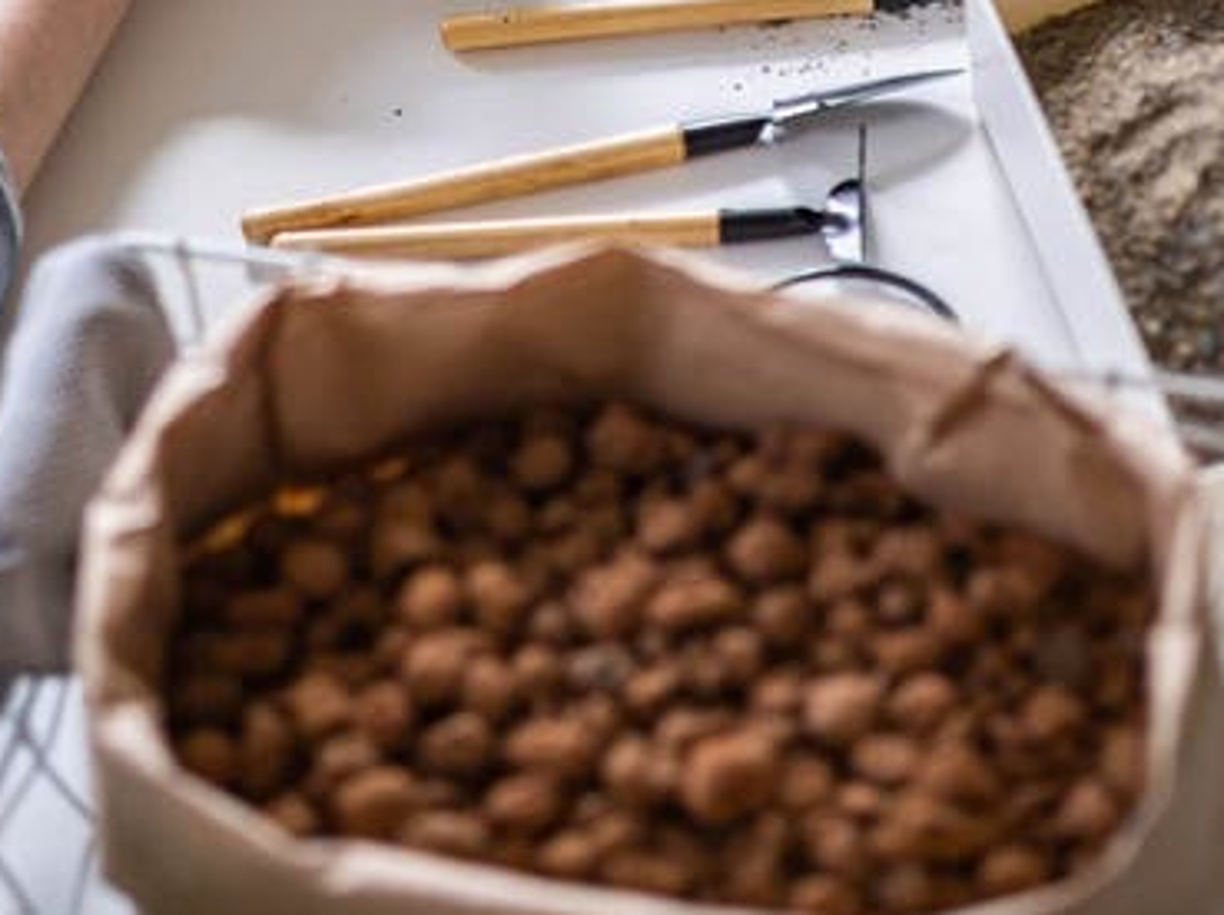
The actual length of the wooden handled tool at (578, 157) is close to 20.5 cm.
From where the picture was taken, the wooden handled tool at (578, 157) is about 122.4 cm away.
